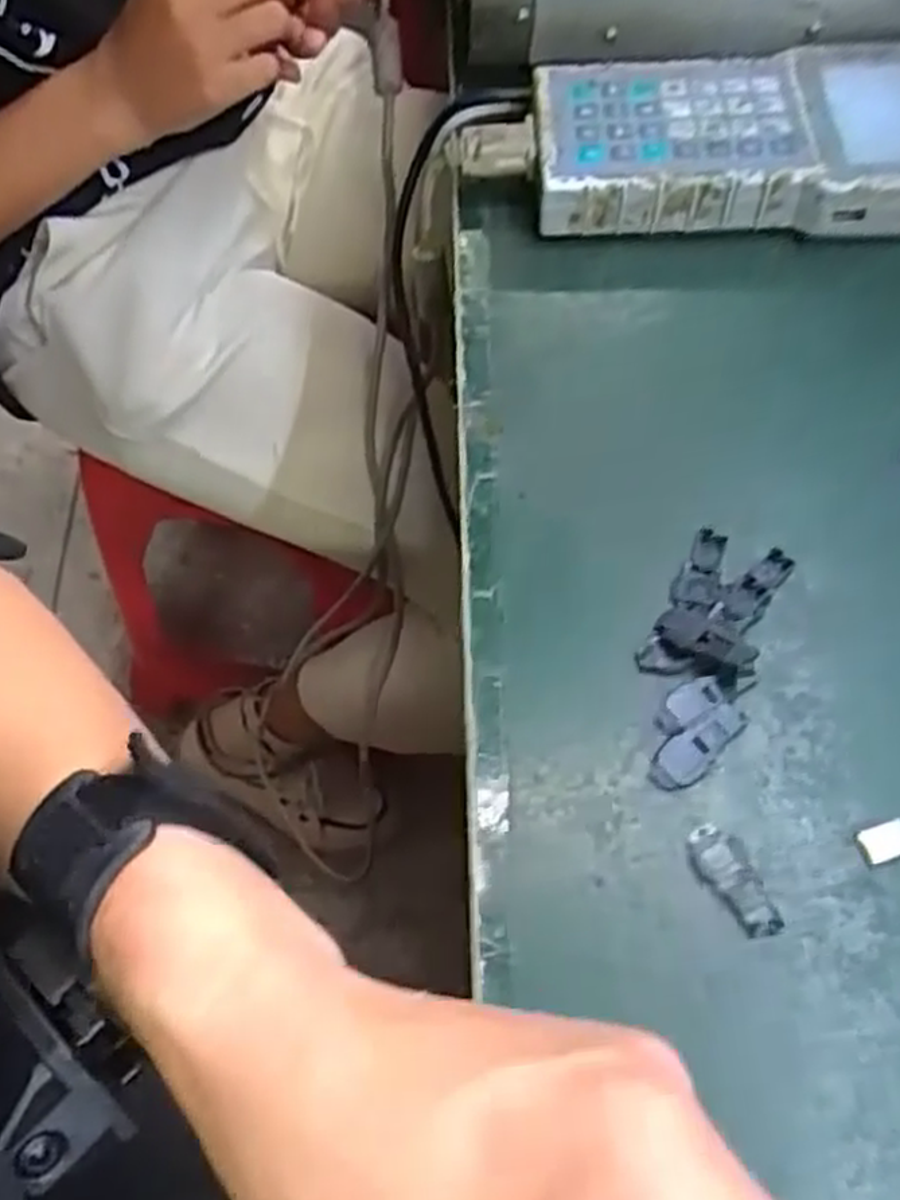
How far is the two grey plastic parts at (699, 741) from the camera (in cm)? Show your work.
Opposite edges: (695, 677), (694, 785)
True size: about 3.8 cm
Size in the image = sqrt((695 - 694)^2 + (785 - 677)^2) = 108 px
Focal length: about 1020 px
Distance from the camera = focal length * true size / size in the image = 1020 * 3.8 / 108 = 35.9 cm
